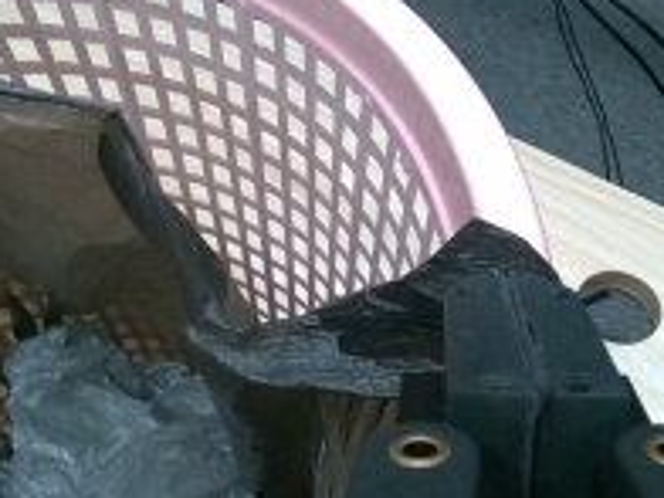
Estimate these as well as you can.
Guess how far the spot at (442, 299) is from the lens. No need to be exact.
approx. 105 millimeters
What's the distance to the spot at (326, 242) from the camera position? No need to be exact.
approx. 227 millimeters
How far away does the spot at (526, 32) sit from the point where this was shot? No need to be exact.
approx. 1516 millimeters
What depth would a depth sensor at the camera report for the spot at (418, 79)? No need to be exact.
approx. 153 millimeters
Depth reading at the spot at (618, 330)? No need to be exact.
approx. 406 millimeters
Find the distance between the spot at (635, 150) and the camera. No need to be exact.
approx. 1311 millimeters
